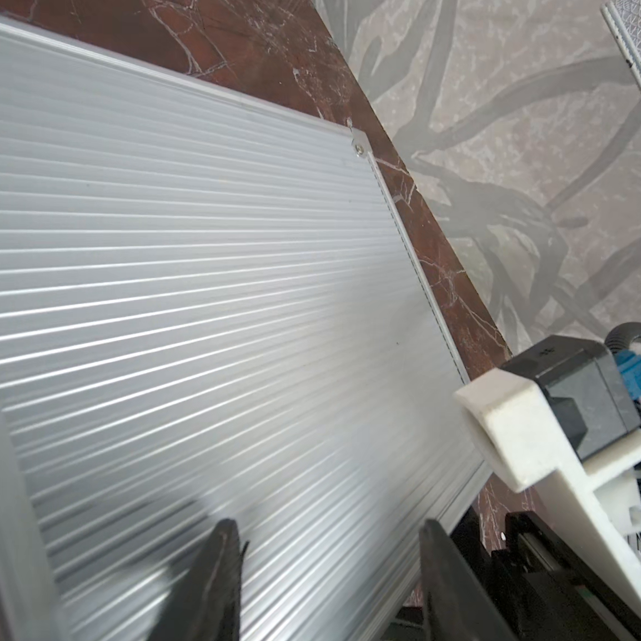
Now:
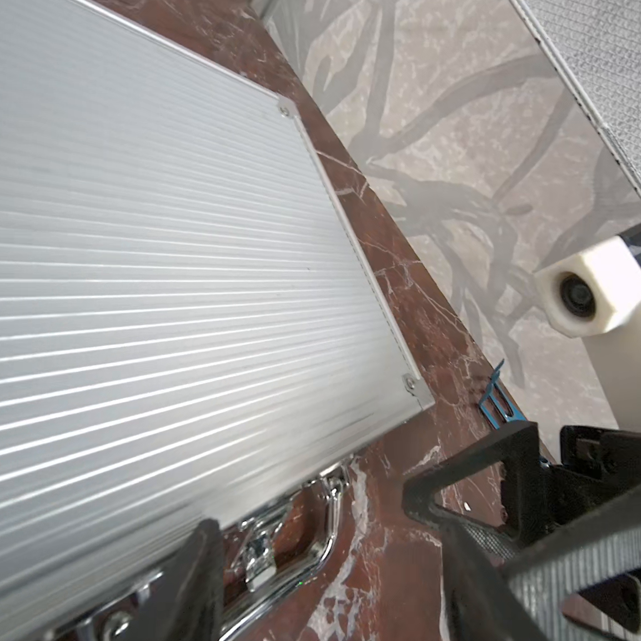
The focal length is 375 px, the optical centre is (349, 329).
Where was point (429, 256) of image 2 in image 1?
[470, 259]
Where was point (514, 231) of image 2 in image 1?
[564, 244]
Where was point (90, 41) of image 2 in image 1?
[185, 127]
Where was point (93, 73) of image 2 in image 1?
[188, 164]
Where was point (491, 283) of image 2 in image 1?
[534, 293]
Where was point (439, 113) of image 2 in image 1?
[497, 112]
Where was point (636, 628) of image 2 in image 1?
out of view
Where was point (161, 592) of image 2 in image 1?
on the gripper
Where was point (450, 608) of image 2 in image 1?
on the gripper
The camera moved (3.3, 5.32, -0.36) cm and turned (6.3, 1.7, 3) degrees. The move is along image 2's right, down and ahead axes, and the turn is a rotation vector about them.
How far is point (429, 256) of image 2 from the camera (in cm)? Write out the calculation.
Same point in image 1: (470, 259)
Lens distortion: small
Without the rotation = (470, 259) rotated by (-6.3, -1.7, -3) degrees = (453, 296)
Parallax in y = 296 - 256 = 40 px
Pixels from centre = 296 - 329 = -33 px
Depth = (focal length * move down - pixels from centre * move ahead) / parallax = (375 * 5.32 - (-33) * (-0.36)) / 40 = (1995 - 11.88) / 40 = 1983.12 / 40 = 49.6 cm
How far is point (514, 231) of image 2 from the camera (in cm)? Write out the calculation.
Same point in image 1: (564, 244)
Lens distortion: small, but non-square pixels can throw off triangulation
Depth: about 44.4 cm
